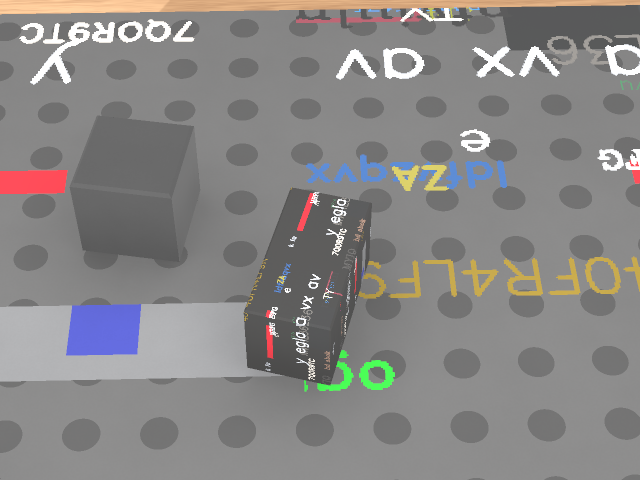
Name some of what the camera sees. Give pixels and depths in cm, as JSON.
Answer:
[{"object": "block", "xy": [136, 188], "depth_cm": 54.1}]

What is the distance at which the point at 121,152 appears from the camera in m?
0.56

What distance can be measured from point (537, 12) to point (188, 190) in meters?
0.23

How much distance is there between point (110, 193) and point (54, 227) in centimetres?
5.5

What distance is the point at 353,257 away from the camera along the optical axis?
1.719 feet

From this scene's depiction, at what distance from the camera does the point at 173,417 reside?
1.703 feet

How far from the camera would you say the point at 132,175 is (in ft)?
1.79

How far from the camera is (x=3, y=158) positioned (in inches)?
24.14

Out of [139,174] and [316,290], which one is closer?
[316,290]

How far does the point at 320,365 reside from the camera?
519mm

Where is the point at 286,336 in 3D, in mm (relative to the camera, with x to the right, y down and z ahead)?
(-13, 38, 511)

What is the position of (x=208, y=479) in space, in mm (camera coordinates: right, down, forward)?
(-43, 92, 501)

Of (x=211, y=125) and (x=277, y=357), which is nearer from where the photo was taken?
(x=277, y=357)

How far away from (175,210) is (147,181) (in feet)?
0.06

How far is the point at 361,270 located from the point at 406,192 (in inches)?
2.45

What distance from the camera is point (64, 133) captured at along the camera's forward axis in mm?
624

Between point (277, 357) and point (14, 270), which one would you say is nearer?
point (277, 357)

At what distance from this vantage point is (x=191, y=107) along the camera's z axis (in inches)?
25.06
